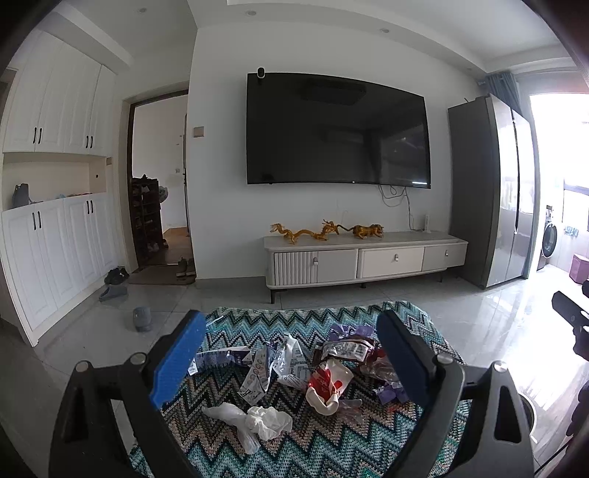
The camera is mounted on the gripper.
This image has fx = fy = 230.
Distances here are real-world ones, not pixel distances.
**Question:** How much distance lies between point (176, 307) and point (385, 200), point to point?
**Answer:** The distance from point (176, 307) to point (385, 200) is 184 cm.

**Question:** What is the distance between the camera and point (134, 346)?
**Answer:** The picture puts point (134, 346) at a depth of 99 cm.

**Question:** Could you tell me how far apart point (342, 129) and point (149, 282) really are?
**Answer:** The direct distance between point (342, 129) and point (149, 282) works out to 214 cm.

